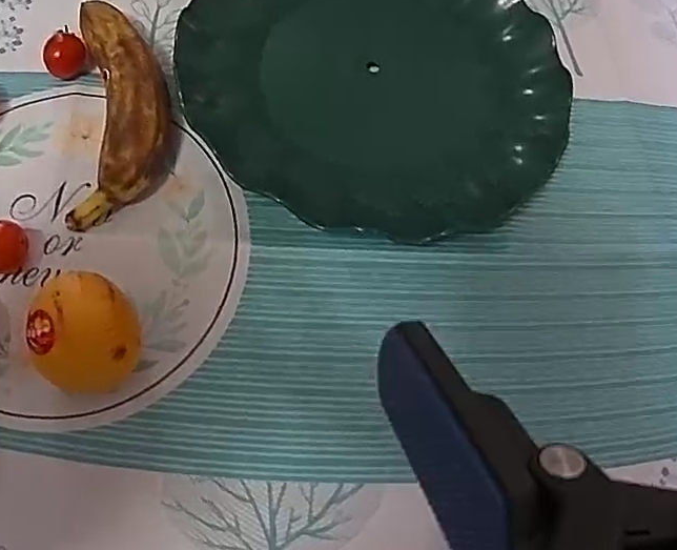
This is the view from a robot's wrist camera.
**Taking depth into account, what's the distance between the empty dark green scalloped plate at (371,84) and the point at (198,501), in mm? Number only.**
248

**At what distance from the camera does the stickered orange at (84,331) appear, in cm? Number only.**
25.0

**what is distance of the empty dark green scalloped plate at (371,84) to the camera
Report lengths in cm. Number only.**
37.0

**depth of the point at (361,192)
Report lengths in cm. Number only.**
33.8

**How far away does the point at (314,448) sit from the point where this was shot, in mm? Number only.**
297

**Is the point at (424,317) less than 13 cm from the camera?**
no

